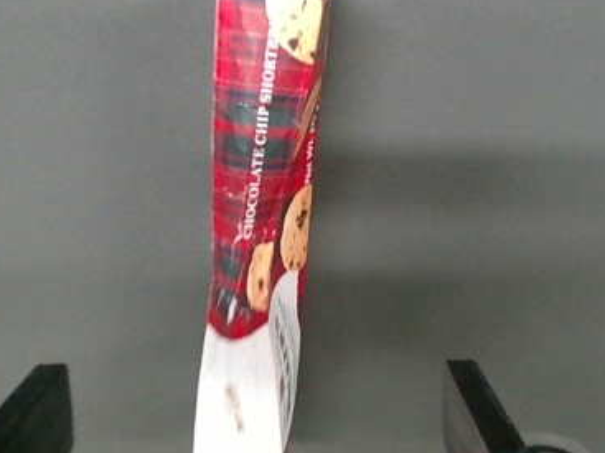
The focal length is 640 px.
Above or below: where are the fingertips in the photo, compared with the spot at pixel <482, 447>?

Above

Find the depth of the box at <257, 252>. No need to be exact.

Approx. 25 centimetres

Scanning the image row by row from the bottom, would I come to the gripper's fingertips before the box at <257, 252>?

Yes

